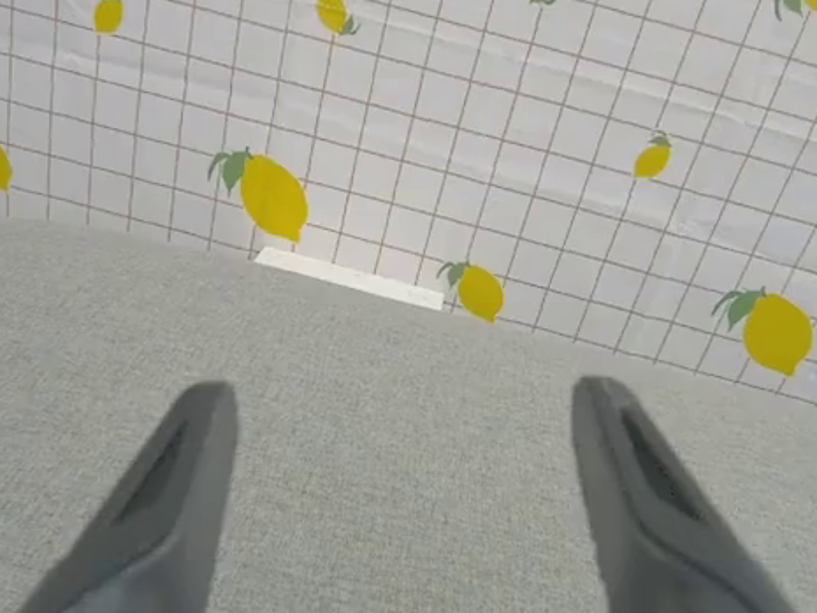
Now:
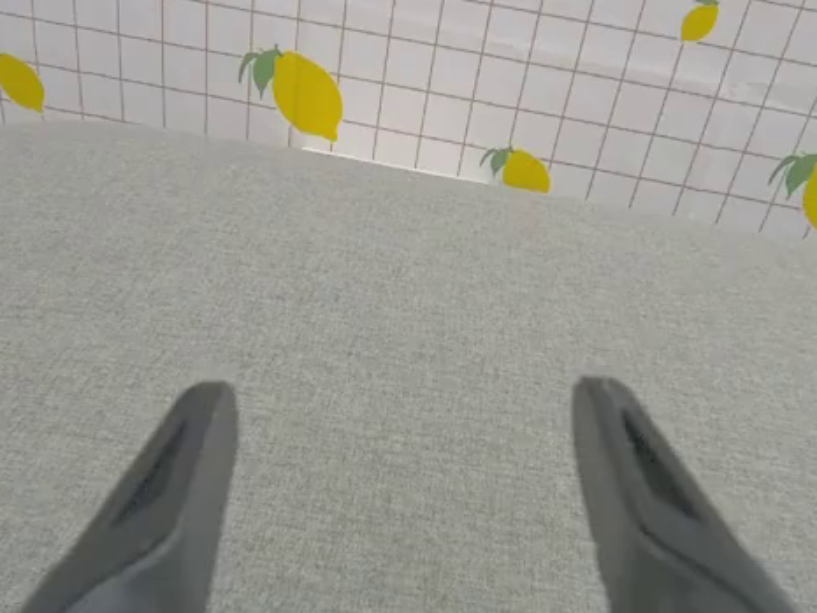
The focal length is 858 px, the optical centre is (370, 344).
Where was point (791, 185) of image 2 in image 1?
[732, 318]
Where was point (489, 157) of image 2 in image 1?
[446, 269]
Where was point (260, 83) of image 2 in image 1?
[229, 182]
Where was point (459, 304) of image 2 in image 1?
[412, 444]
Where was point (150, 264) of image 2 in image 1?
[110, 383]
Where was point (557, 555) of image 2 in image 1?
out of view
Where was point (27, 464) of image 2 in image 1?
out of view
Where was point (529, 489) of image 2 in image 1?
out of view
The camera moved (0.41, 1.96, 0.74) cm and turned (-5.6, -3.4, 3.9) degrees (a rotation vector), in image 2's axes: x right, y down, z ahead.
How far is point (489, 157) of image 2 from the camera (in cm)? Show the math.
In image 1: (446, 269)
Lens distortion: small
Without the rotation = (446, 269) rotated by (5.6, 3.4, -3.9) degrees = (491, 176)
Disparity in y = 176 - 157 = 19 px
Pixels from centre = 176 - 344 = -168 px
Depth = (focal length · move down - pixels from centre · move ahead) / disparity = (858 · 1.96 - (-168) · 0.74) / 19 = (1681.68 - (-124.32)) / 19 = 1806 / 19 = 95.1 cm
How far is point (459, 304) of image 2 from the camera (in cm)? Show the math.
In image 1: (412, 444)
Lens distortion: small
Without the rotation = (412, 444) rotated by (5.6, 3.4, -3.9) degrees = (467, 355)
Disparity in y = 355 - 304 = 51 px
Pixels from centre = 355 - 344 = 11 px
Depth = (focal length · move down - pixels from centre · move ahead) / disparity = (858 · 1.96 - 11 · 0.74) / 51 = (1681.68 - 8.14) / 51 = 1673.54 / 51 = 32.8 cm
